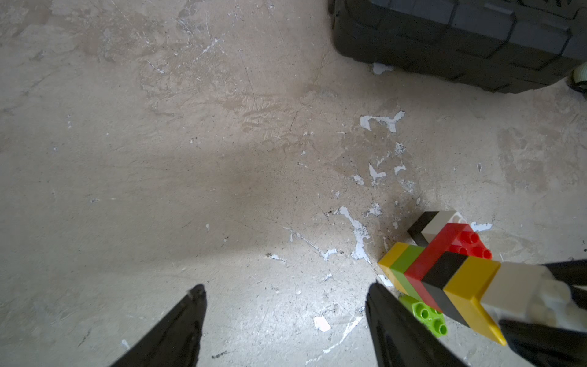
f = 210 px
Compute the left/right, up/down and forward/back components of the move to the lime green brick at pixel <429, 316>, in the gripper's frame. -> Right: 5.0 inches / down: 4.1 inches / forward: 2.1 inches.
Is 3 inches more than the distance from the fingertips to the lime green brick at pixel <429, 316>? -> No.
